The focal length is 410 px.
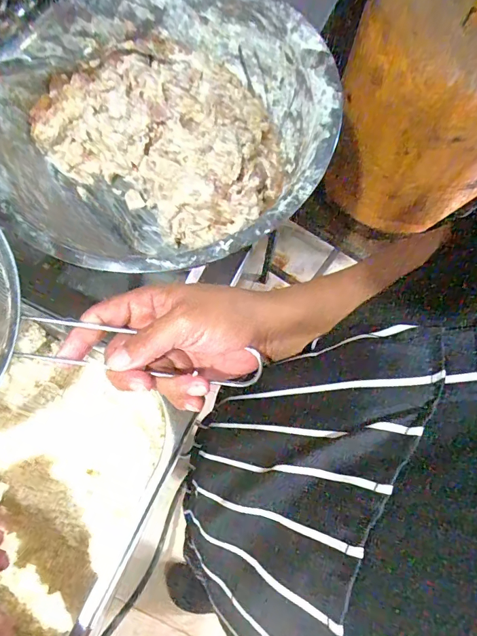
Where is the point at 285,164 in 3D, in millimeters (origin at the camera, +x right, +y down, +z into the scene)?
(51, -172, 474)

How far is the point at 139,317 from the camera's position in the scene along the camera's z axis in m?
0.272

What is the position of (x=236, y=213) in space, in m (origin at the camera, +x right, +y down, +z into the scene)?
(-0.003, -0.105, 0.418)

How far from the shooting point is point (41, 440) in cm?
34.3

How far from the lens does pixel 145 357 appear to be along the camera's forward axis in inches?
9.87

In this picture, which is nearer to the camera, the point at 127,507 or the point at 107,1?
the point at 127,507

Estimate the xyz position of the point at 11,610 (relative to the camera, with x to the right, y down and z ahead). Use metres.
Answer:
(-0.193, 0.248, 0.326)

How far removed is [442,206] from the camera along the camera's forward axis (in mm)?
704

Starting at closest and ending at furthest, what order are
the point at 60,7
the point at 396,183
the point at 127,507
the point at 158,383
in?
the point at 158,383
the point at 127,507
the point at 60,7
the point at 396,183

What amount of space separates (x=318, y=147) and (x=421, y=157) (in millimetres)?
313

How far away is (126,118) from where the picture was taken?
44.0 cm

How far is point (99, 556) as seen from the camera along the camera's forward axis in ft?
0.989

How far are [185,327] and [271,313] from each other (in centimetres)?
6.2

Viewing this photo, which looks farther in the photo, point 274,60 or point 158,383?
point 274,60

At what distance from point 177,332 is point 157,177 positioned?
0.266 metres

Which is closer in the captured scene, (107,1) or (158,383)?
(158,383)

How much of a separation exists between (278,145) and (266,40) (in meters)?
0.104

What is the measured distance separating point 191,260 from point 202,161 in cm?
15.1

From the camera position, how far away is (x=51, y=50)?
1.473 ft

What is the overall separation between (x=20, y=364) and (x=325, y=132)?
33.5 cm

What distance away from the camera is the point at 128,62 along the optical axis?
1.482 feet

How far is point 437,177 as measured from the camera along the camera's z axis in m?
0.649

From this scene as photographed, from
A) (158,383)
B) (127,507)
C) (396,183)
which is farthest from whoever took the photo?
(396,183)
